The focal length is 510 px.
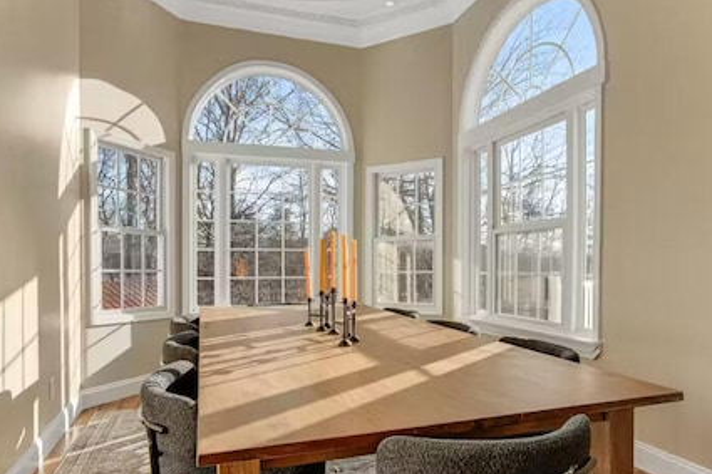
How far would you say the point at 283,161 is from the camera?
5.35m

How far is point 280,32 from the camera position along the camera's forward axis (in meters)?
5.35

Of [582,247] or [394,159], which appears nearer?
[582,247]

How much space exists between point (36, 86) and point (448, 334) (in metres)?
2.63

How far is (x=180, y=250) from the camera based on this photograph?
16.0ft

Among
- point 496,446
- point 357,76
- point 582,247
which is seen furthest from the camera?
point 357,76

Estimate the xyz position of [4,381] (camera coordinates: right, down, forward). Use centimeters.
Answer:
(-167, 69, 242)

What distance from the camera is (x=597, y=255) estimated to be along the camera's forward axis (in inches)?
122

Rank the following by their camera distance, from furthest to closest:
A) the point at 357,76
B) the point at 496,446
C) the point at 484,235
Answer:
the point at 357,76 > the point at 484,235 > the point at 496,446

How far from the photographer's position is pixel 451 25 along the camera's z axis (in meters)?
5.13

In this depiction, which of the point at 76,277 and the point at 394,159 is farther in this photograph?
the point at 394,159

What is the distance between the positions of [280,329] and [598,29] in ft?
8.42

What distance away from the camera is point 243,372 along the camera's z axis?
1.56 m

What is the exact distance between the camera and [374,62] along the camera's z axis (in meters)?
5.56

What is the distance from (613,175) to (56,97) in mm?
3463

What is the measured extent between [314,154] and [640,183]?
3.32 m

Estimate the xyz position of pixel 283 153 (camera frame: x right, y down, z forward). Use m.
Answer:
(-0.73, -0.84, 5.32)

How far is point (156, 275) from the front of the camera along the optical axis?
15.6 ft

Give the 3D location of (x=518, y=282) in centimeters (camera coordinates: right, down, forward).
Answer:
(130, 37, 405)

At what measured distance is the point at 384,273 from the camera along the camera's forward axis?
18.0ft

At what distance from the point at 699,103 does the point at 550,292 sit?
5.16 feet

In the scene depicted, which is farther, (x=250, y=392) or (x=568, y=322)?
(x=568, y=322)

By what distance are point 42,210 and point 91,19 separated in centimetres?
179
